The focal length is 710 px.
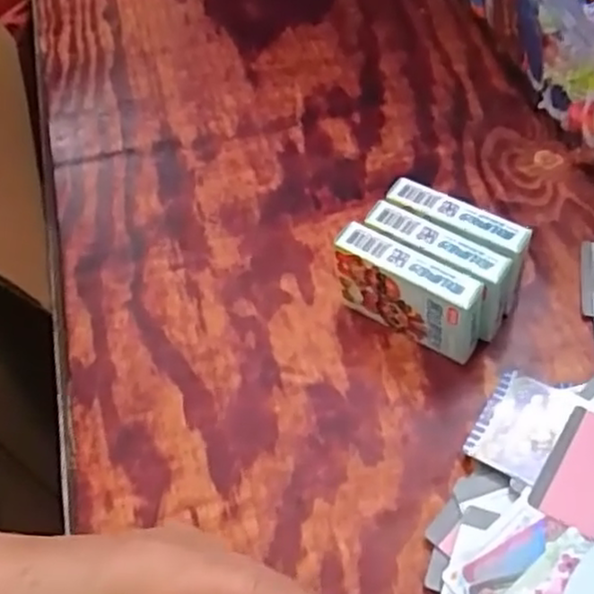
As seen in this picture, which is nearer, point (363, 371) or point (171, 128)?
point (363, 371)

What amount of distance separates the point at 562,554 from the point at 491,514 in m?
0.042

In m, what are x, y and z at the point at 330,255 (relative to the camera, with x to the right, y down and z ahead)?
(0.025, -0.029, 0.499)

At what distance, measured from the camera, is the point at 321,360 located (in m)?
0.453

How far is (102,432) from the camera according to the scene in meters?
0.450

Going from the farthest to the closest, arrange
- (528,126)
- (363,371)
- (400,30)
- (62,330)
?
(400,30), (528,126), (62,330), (363,371)

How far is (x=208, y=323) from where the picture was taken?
482mm

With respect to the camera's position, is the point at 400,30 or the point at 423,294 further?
the point at 400,30

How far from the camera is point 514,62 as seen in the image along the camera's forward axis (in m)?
0.588

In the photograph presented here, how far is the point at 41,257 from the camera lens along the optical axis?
504mm

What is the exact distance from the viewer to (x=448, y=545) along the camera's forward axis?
0.370 m

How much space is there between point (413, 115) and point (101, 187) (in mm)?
250

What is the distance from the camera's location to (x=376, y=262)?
16.29 inches

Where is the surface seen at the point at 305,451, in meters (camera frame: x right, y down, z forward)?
(0.007, 0.090, 0.422)

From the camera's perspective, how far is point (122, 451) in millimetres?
440

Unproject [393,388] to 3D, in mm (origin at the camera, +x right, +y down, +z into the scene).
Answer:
(60, 56, 434)

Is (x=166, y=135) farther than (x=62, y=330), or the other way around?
(x=166, y=135)

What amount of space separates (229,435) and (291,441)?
37 mm

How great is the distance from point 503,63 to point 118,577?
0.510m

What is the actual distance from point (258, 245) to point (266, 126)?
124mm

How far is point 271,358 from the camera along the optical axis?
46.3cm

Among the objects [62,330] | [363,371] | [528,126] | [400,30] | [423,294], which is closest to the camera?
[423,294]

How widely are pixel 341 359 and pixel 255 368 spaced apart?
0.055 m
